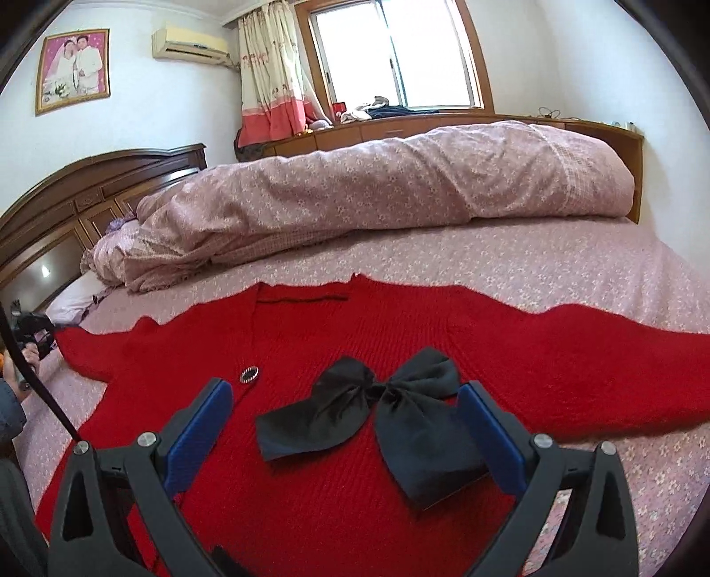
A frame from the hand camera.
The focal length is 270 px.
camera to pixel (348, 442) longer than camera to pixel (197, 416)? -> Yep.
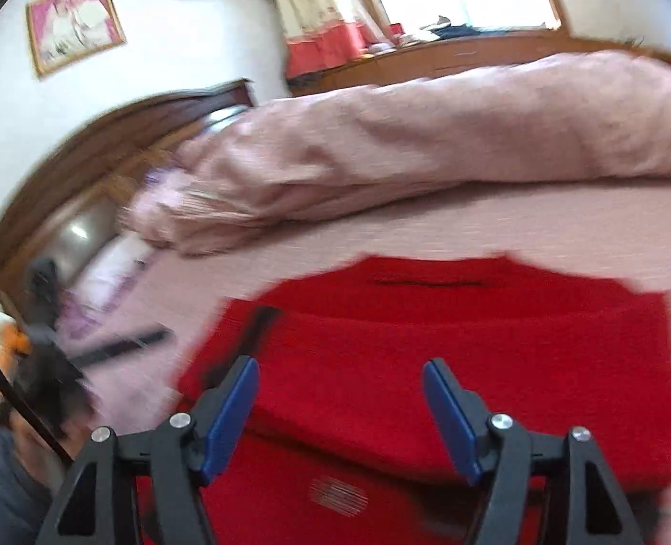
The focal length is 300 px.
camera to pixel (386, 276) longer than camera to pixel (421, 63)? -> Nope.
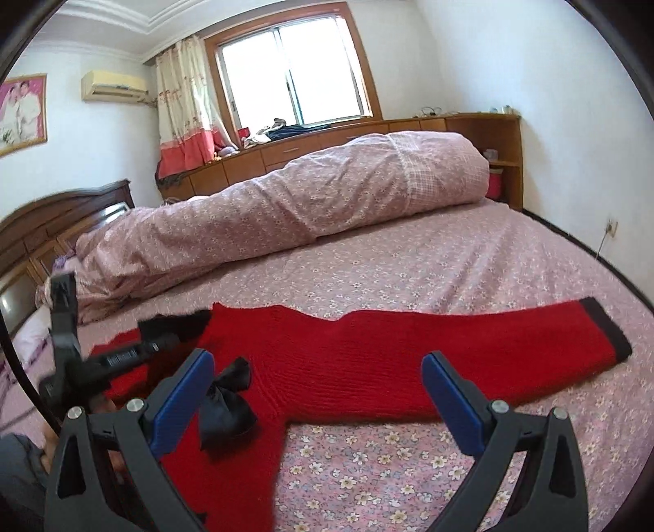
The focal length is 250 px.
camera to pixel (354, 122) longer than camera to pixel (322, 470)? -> Yep.
